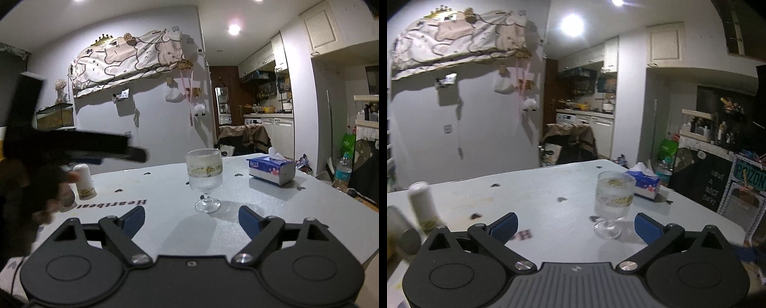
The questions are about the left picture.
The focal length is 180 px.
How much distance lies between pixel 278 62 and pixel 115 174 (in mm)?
2268

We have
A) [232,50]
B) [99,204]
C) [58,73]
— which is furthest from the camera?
[232,50]

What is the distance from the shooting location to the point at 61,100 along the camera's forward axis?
112.1cm

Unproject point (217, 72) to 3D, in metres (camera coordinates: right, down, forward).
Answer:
(0.492, -1.917, 3.301)

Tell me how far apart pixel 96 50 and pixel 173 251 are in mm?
1610

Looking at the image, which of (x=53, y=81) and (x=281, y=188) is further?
(x=53, y=81)

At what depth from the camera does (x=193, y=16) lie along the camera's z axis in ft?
3.69

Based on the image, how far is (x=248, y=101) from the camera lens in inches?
135.75

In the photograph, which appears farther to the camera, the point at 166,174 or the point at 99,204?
the point at 166,174

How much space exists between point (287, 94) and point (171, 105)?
212.1cm

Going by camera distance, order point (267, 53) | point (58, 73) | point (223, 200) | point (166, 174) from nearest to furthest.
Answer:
point (223, 200), point (166, 174), point (58, 73), point (267, 53)

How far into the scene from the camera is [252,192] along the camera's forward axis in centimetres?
43.2

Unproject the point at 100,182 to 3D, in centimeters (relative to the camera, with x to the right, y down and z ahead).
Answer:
(-37.6, 7.3, 64.4)

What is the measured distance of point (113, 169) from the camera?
1.37 m

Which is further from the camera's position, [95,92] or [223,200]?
[95,92]

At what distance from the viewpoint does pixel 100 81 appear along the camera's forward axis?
1157 mm

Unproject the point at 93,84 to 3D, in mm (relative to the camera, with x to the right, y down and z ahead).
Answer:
(-809, -647, 1155)

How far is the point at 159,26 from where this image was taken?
44.22 inches

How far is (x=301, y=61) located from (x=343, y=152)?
3.486 ft

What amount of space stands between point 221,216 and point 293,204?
16.4 centimetres

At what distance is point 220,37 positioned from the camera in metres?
1.84

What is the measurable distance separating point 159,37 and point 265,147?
127.3 centimetres

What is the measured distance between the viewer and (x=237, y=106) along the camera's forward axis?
3.48 meters
